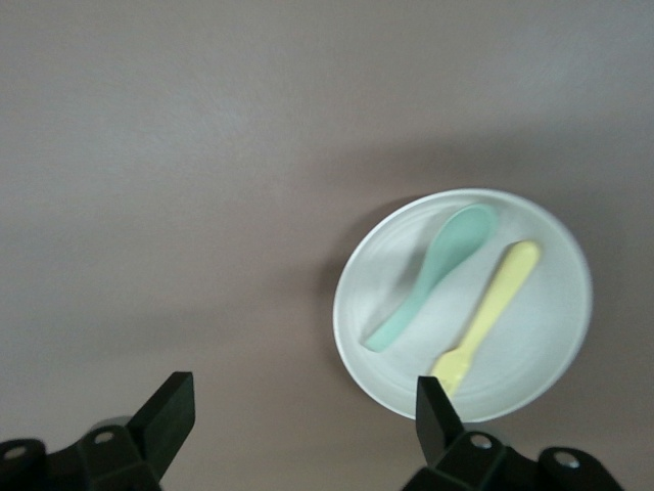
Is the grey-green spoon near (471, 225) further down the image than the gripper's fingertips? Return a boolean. false
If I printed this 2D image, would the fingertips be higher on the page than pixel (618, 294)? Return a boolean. false
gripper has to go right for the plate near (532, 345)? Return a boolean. true
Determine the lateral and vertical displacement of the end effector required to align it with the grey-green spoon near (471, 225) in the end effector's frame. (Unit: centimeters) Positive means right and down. (11.9, -6.8)
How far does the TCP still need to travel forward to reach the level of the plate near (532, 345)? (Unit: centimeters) 17.3
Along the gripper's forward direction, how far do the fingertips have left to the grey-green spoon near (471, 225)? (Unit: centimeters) 14.6
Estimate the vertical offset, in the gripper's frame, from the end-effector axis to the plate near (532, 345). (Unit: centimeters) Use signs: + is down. 3.5
